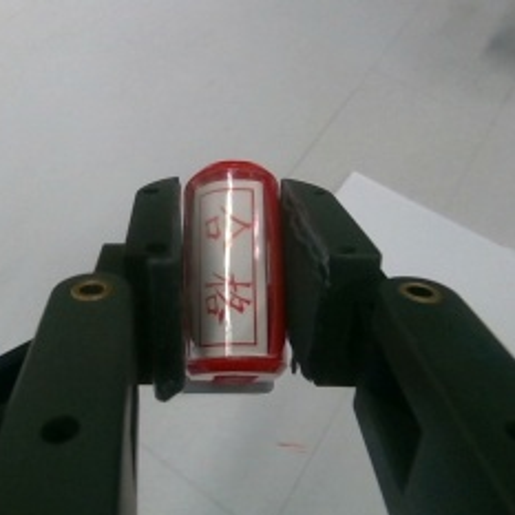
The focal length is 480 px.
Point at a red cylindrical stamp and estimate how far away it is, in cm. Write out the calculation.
Pixel: (230, 193)
Edge pixels: (230, 162), (237, 383)
Size in pixels = √((237 - 230)² + (383 - 162)²) = 221 px
Physical size ≈ 4.9 cm
Depth = focal length × physical size / size in pixels = 480 × 4.9 / 221 = 10.6 cm
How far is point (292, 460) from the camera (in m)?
0.220
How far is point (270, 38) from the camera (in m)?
0.365
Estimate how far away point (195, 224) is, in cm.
10.7
